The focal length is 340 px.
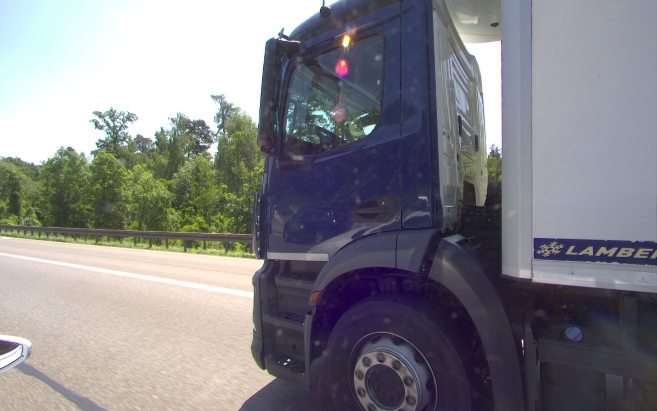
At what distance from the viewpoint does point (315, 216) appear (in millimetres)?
2398

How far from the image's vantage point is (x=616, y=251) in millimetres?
1410

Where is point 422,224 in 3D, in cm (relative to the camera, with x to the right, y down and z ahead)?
(55, 7, 196)

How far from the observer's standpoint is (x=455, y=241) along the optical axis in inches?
71.2

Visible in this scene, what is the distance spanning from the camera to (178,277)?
26.9 ft

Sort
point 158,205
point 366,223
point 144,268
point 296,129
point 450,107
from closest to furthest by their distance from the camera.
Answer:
point 450,107, point 366,223, point 296,129, point 144,268, point 158,205

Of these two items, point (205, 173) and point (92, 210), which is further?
point (92, 210)

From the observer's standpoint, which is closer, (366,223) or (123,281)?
(366,223)

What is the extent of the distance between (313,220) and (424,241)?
84 cm

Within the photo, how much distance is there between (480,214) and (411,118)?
0.93 m

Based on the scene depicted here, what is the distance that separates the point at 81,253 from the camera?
13.4m

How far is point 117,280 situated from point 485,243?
8.15 meters

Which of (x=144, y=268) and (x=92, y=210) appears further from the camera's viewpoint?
(x=92, y=210)

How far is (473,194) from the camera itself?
2.16 meters

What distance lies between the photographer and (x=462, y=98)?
2025 millimetres

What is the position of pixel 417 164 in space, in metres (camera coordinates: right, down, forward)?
(0.53, -0.27, 1.99)

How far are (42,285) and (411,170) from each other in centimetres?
867

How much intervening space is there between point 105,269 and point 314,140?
941cm

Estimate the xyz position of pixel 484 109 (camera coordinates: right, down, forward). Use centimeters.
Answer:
(143, -91, 310)

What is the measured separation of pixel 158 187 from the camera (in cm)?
3143

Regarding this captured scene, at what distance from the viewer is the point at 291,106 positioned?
2194 millimetres

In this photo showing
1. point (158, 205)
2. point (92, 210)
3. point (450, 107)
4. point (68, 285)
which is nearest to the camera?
point (450, 107)

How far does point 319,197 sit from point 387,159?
1.83 ft
